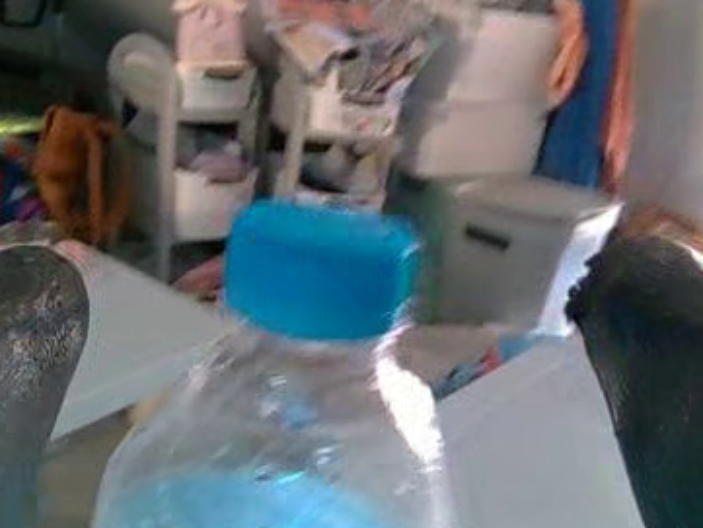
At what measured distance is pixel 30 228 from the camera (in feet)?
3.998

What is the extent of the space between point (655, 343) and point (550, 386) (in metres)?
0.522

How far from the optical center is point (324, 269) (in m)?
0.106

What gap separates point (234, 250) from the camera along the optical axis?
0.110 m

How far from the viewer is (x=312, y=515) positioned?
12.7cm

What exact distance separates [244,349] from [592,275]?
5.5 cm

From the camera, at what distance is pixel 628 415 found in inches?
3.60

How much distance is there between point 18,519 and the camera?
0.081 metres

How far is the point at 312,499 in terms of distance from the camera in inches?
5.02

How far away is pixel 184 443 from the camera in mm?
134

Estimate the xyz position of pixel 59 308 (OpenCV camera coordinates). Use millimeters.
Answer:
(-34, 5, 89)

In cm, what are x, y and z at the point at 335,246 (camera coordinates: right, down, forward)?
(-0.2, -0.2, 10.6)

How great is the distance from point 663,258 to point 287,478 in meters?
0.067

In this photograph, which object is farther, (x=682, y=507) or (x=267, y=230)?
(x=267, y=230)

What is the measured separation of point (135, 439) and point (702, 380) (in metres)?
0.103

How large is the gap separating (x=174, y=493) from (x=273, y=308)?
0.144 feet

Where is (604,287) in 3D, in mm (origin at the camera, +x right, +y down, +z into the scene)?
(30, 3, 98)

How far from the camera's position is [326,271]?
0.106m
